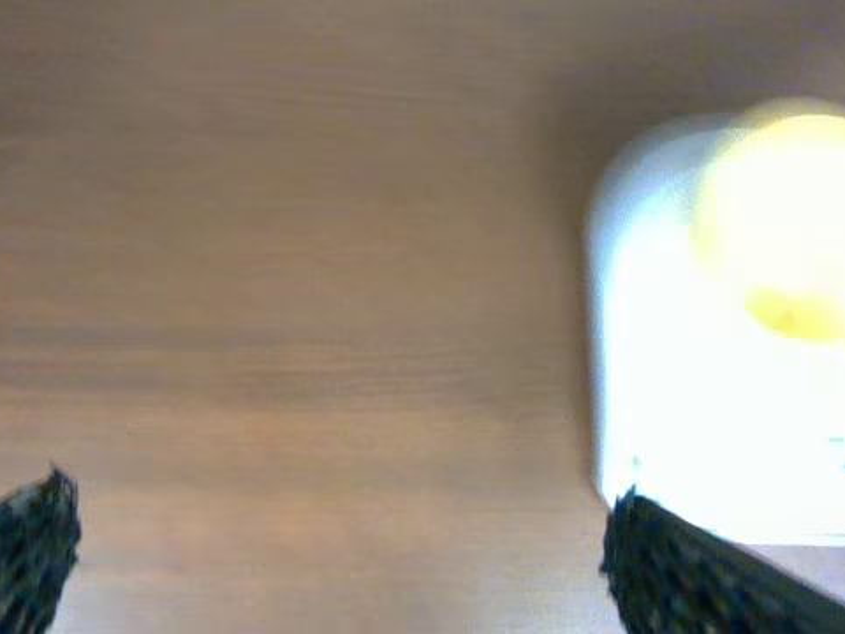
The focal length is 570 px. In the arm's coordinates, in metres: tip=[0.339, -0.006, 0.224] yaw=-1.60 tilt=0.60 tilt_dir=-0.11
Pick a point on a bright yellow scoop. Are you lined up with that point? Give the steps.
Bright yellow scoop: pixel (801, 235)
Going straight down, the gripper lands at: (324, 433)
Error right in the image ≈ 0.265 m
Error up in the image ≈ 0.113 m
Image right, in the arm's axes = (cos(yaw), sin(yaw)) = (cos(-1.60), sin(-1.60)) = (-0.029, -1.000)
Image up, in the arm's axes = (-sin(yaw), cos(yaw)) = (1.000, -0.029)
Move = error right × image right + error up × image up = 0.265 × (-0.029, -1.000) + 0.113 × (1.000, -0.029) = (0.105, -0.268) m
Goal = tip + move = (0.339, -0.006) + (0.105, -0.268) = (0.444, -0.274) m
Length of the move = √(0.105² + (-0.268)²) = 0.288 m
Lined up (within 0.02 m)? 0.288 ≥ 0.02, so no
